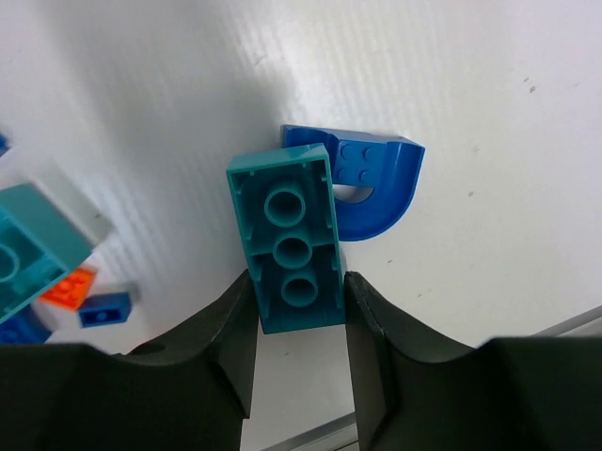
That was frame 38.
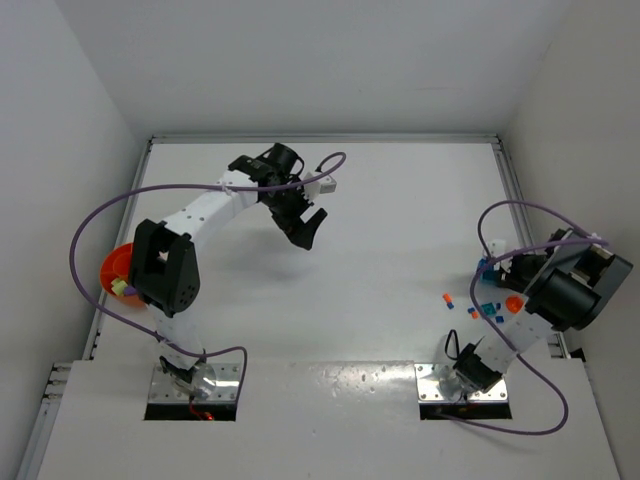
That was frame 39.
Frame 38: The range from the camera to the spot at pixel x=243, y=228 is 4.5 in.
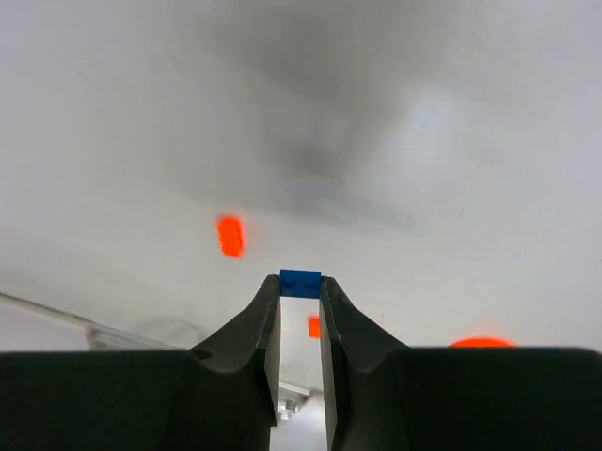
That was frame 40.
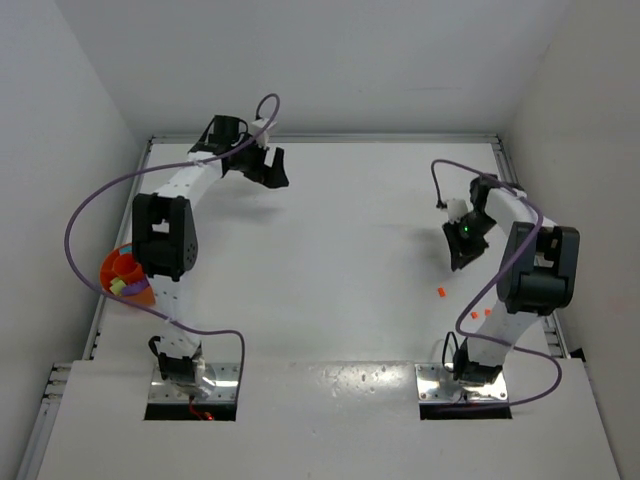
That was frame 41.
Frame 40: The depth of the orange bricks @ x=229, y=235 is 7.6 in.
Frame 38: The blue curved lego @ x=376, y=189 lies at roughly 5.5 in from the camera.
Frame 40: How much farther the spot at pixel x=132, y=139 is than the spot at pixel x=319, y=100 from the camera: 1.1 in.
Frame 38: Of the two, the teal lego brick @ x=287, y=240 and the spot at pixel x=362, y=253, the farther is the spot at pixel x=362, y=253.
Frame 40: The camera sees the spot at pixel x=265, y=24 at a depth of 4.8 in.
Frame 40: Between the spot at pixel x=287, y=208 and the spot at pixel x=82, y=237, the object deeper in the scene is the spot at pixel x=82, y=237.
